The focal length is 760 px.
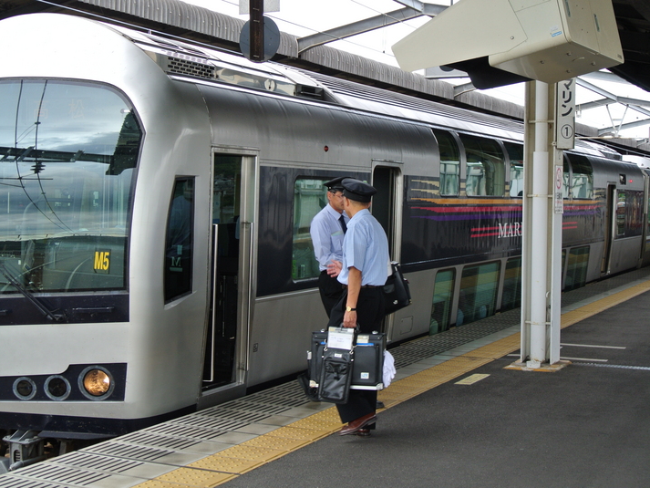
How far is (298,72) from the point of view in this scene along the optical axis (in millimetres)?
7574

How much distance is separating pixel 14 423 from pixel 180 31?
8783 mm

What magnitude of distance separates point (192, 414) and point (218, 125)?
2.08 metres

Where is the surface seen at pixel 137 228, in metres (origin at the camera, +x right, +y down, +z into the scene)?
(-1.22, -0.10, 4.89)

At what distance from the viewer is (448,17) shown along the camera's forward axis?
17.5 feet

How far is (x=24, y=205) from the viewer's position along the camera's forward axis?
4.97 m

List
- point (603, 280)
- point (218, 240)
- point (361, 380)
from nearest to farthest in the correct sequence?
point (361, 380) < point (218, 240) < point (603, 280)

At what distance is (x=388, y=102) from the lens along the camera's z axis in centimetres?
868

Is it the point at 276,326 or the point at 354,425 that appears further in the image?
the point at 276,326

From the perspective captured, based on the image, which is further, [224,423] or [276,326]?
[276,326]

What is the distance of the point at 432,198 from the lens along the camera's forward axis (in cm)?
869

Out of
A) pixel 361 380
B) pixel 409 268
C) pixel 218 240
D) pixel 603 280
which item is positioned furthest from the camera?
pixel 603 280

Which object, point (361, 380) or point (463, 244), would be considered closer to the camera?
point (361, 380)

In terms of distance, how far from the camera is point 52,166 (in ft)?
16.4

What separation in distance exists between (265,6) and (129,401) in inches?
210

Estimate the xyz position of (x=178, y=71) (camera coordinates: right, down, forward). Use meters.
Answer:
(-1.06, -1.24, 5.45)

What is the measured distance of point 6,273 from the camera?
4910 mm

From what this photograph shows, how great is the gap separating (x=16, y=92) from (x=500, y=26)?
330 centimetres

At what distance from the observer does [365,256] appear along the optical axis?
197 inches

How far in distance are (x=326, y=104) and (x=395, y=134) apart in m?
1.19

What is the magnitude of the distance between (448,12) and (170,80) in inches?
78.6

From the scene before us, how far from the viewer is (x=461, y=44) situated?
5.28 metres

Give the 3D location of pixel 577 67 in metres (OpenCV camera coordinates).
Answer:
(1.77, -1.24, 5.31)
